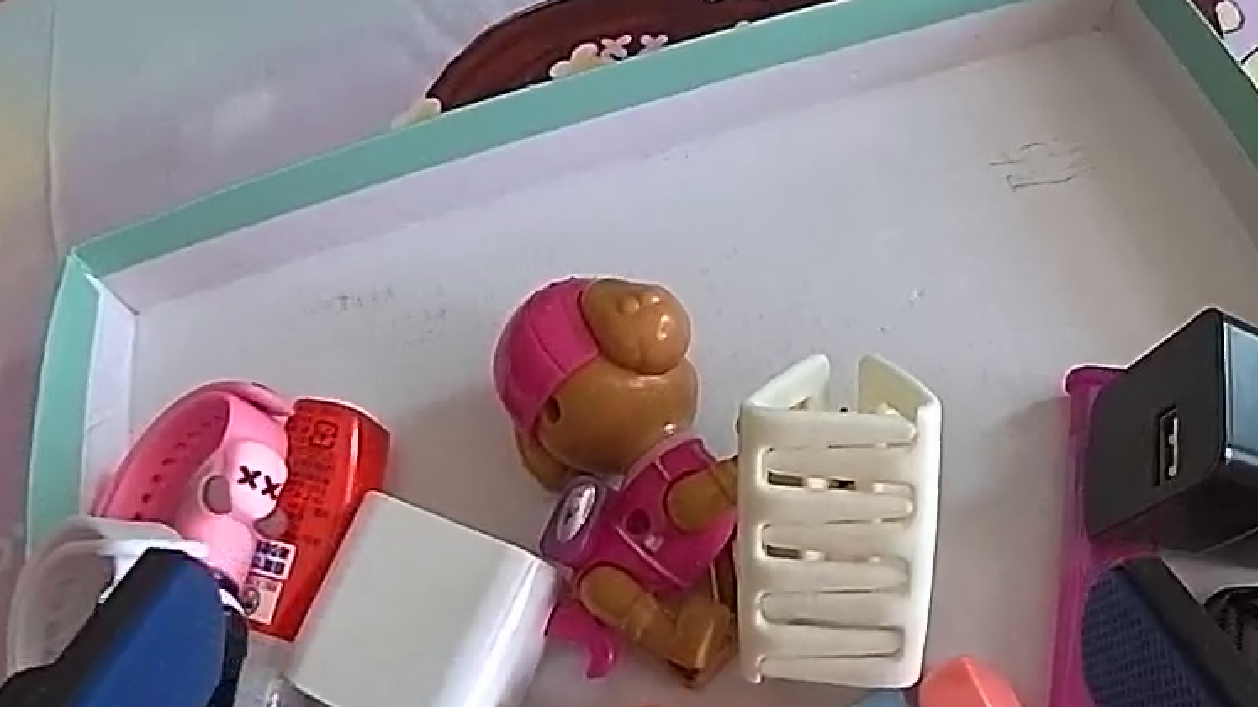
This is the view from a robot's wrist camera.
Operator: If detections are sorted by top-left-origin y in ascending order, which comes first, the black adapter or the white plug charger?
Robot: the black adapter
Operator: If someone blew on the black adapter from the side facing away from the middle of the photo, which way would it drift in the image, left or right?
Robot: left
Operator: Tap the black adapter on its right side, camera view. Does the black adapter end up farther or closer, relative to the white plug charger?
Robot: closer
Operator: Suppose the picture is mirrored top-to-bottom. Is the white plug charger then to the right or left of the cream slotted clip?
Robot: left
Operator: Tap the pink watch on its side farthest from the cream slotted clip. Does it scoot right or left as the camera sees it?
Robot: right
